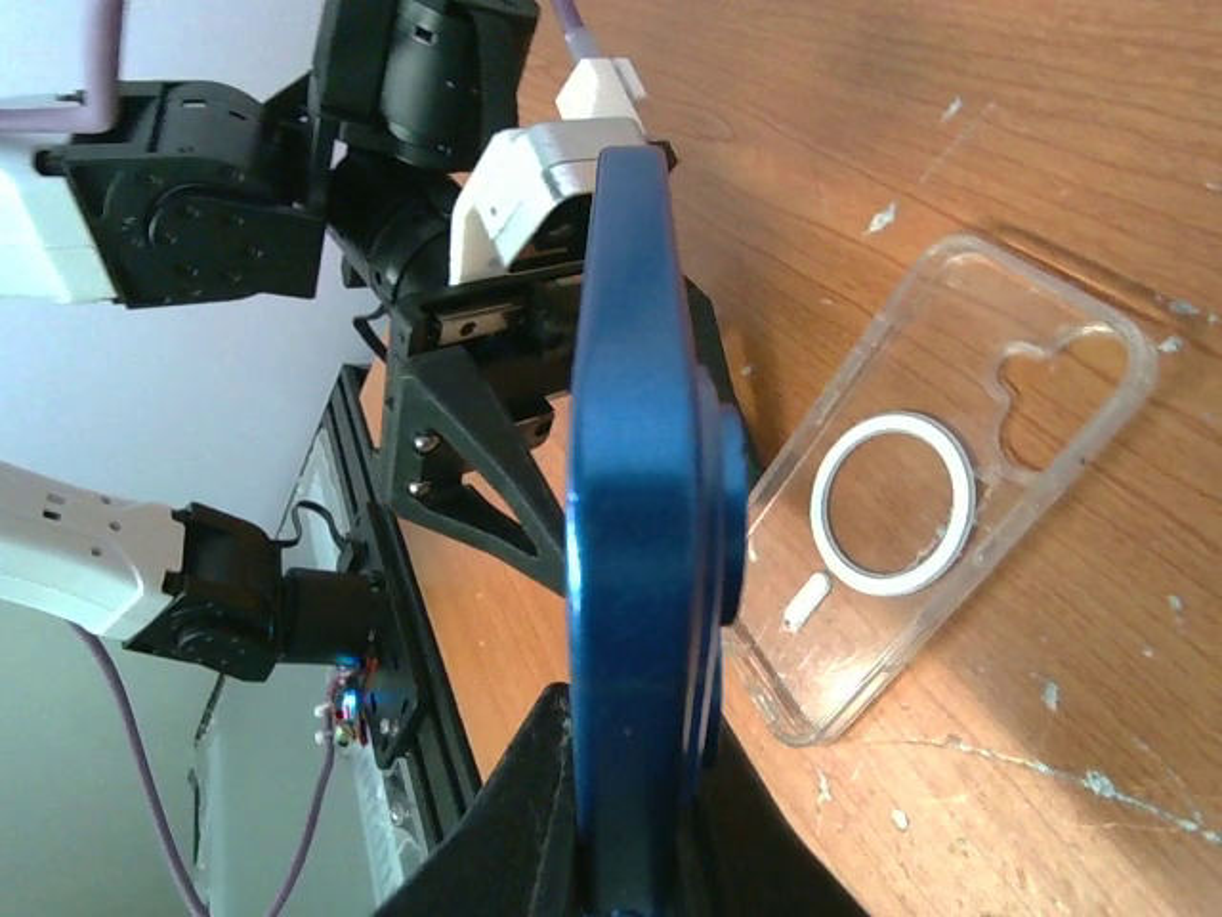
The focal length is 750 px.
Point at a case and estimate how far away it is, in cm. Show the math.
Location: (974, 319)
Edges: (735, 666), (1070, 287)
Size in the image = √((1070 - 735)² + (666 - 287)²) = 506 px
Real size ≈ 15.7 cm
Distance from the camera = focal length · real size / size in the image = 750 · 15.7 / 506 = 23.3 cm
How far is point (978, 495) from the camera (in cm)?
20.6
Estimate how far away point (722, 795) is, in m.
0.064
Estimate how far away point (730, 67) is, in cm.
33.5
